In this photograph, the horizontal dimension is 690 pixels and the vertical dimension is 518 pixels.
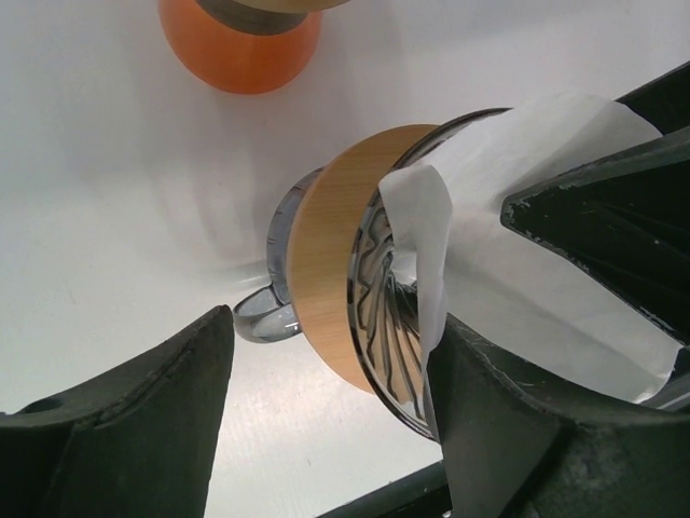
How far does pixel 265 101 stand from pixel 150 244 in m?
0.109

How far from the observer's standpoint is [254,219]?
11.16 inches

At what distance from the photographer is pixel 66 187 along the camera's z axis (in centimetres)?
25.0

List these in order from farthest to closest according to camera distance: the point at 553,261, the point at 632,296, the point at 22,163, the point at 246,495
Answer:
the point at 246,495 > the point at 22,163 > the point at 553,261 > the point at 632,296

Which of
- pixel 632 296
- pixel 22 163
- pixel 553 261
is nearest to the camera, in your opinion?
pixel 632 296

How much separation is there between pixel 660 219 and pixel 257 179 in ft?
0.690

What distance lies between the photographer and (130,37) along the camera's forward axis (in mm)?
252

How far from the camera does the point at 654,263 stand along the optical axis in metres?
0.135

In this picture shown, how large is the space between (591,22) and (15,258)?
0.411 meters

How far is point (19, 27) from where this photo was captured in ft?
0.773

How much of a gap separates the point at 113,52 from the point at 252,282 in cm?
15.1

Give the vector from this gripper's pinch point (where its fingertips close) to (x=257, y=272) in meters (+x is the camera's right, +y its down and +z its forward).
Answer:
(-0.049, -0.010, 0.137)

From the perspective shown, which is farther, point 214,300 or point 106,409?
point 214,300

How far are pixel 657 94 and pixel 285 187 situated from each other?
0.626ft

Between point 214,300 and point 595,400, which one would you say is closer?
point 595,400

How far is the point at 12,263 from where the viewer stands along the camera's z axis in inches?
9.67

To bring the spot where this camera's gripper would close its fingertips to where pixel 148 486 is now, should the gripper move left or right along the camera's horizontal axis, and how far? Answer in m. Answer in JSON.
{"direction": "left", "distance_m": 0.029}

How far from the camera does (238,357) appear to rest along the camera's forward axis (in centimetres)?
28.8

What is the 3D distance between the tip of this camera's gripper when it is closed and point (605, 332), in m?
0.094

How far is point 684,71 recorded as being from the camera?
0.171m

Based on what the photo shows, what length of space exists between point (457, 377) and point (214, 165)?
0.694 feet

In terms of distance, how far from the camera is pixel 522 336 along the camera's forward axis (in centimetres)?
16.4

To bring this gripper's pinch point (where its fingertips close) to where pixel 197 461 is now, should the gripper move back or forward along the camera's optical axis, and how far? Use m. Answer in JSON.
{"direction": "back", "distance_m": 0.041}

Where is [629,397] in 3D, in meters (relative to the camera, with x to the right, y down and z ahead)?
(0.092, 0.045, 0.151)

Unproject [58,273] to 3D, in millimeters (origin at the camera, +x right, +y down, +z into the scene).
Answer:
(-160, 8, 253)

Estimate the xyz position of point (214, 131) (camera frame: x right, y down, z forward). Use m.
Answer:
(-0.077, -0.075, 0.271)

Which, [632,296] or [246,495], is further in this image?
[246,495]
